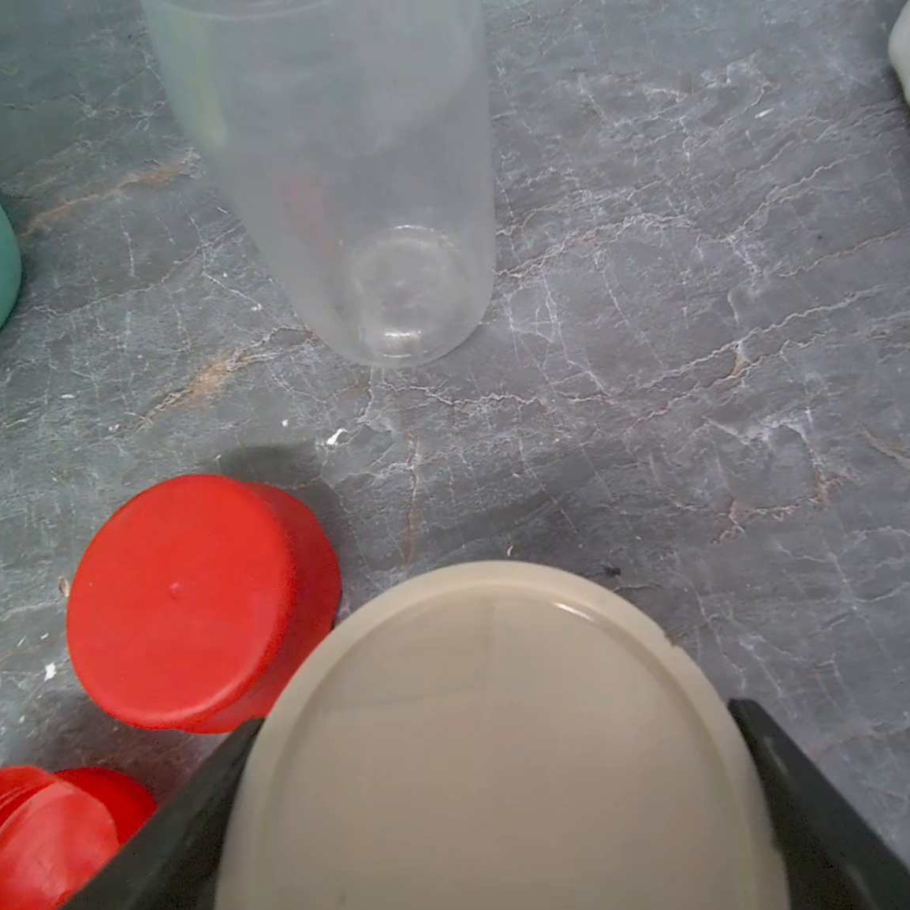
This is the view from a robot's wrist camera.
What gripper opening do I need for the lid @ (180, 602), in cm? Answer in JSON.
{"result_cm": 6.3}
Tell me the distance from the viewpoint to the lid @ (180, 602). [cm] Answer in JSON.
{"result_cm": 14.6}
